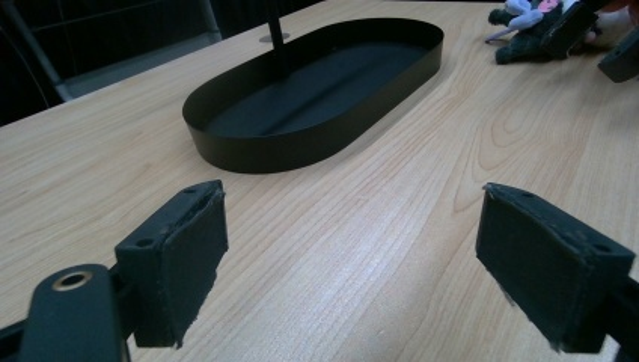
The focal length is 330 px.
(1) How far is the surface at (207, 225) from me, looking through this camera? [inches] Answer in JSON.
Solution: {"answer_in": 3.3}
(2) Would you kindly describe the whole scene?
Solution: A black oval tray with a raised rim and an upright post sits on a pale wooden table. Two dark gripper fingers reach in from the left and right sides. Some soft-looking, colourful material lies near the top right corner, and the background at the top left is dark.
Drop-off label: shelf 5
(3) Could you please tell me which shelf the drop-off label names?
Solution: The drop-off label names shelf 5.
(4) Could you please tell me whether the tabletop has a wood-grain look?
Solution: Yes, the tabletop has a light wood-grain look.
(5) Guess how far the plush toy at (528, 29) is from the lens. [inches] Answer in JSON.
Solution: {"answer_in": 12.7}
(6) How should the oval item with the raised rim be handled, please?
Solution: Grip its rim gently and keep it level.
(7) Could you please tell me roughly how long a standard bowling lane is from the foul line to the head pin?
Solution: It is 60 feet, or about 18.3 metres, from the foul line to the head pin.
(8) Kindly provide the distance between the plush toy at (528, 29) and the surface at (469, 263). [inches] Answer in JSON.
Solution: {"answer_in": 11.2}
